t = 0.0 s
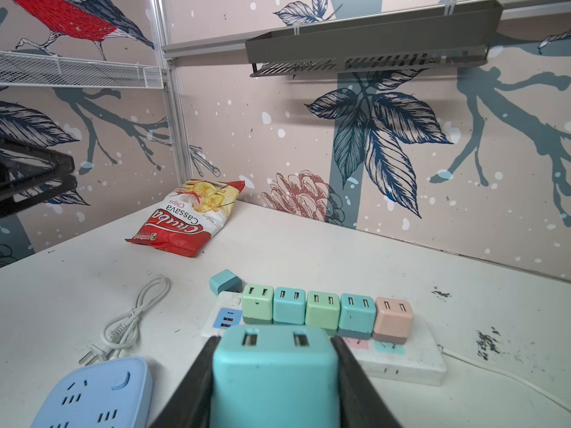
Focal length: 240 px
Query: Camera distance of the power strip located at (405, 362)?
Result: 28.8 centimetres
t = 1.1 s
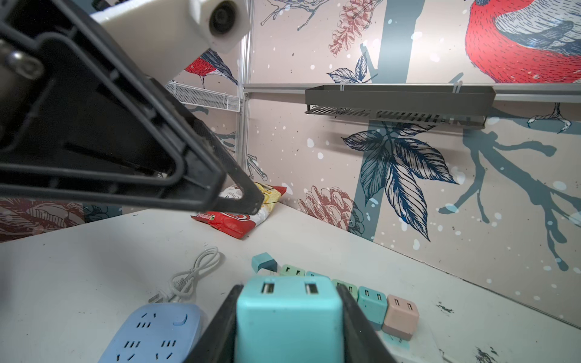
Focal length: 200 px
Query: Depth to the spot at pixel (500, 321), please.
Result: 39.1 centimetres
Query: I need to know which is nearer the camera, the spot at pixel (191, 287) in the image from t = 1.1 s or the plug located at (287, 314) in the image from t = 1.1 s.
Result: the plug located at (287, 314) in the image from t = 1.1 s
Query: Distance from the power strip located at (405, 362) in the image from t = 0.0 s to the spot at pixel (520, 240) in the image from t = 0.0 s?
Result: 41.5 centimetres
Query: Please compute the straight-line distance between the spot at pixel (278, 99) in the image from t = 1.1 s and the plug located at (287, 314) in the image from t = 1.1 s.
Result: 83.4 centimetres
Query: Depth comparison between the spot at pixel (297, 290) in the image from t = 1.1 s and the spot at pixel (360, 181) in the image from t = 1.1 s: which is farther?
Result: the spot at pixel (360, 181) in the image from t = 1.1 s
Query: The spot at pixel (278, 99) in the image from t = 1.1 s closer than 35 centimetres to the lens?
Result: no
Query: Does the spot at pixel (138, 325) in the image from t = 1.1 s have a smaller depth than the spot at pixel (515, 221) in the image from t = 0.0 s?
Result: yes
